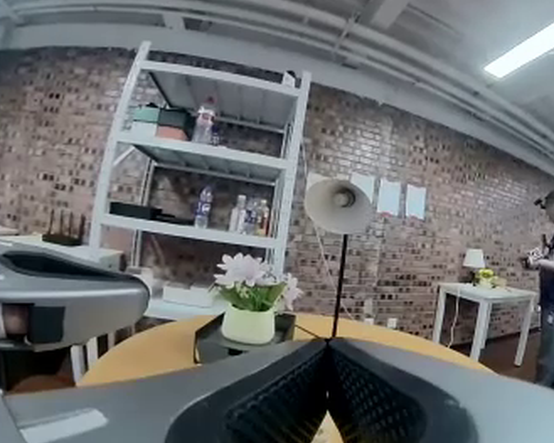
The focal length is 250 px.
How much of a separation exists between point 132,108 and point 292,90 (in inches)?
51.59

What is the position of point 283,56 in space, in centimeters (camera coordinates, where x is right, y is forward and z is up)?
(1.1, 192.4, 139.5)

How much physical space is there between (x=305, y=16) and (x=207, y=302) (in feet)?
6.217

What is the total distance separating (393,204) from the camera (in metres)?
1.984

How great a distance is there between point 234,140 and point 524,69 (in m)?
2.733

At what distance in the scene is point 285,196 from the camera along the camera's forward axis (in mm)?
1279

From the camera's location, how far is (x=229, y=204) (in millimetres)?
1856

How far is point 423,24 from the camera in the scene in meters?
1.536

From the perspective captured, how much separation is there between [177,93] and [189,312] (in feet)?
4.325

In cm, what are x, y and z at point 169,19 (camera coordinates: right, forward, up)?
(-96.1, 173.0, 162.9)

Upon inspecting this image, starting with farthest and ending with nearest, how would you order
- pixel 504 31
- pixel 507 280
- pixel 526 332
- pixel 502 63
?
1. pixel 507 280
2. pixel 526 332
3. pixel 504 31
4. pixel 502 63

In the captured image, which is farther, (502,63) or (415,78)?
(415,78)

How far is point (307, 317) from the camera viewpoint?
3.191 feet

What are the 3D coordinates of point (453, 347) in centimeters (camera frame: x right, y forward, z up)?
(172.3, 200.5, -131.8)

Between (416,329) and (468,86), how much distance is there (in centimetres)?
234.4

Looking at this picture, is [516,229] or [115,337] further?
[516,229]

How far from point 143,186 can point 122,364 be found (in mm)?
1503

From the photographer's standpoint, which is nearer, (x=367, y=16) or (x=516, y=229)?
(x=367, y=16)

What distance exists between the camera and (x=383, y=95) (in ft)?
6.577

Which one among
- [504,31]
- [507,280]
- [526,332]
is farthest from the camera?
[507,280]

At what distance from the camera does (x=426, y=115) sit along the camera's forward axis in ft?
6.723

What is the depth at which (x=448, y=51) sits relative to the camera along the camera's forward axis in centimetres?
171.0

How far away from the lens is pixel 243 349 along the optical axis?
1.726 ft
